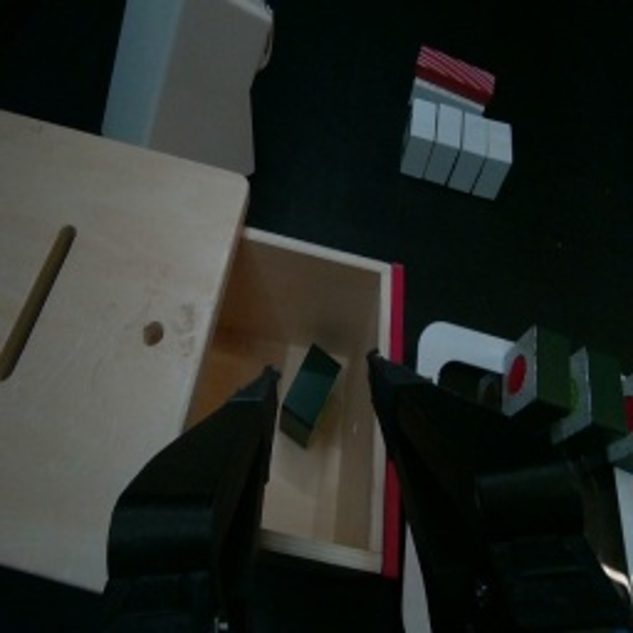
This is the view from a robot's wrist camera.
### what is distance of the darker green block @ (307,396) to the camera
Measure in millimetres. Number only.
223

### How far is the pale wooden box @ (124,273) away from the darker green block @ (307,396)? Measure in millimetres. Number only.
107

### Give me the depth of the pale wooden box @ (124,273). Measure in millimetres. Number only.
167

### Estimate, in the real 3D scene, the distance from the white flat rounded toy slab @ (448,347) to point (488,374). Measure in millimetres. Number only.
28

### Estimate depth: the white flat rounded toy slab @ (448,347). Measure in millimetres. Number only.
257

### Could you figure out which of point (488,186) and point (246,312) is farther away?
point (488,186)

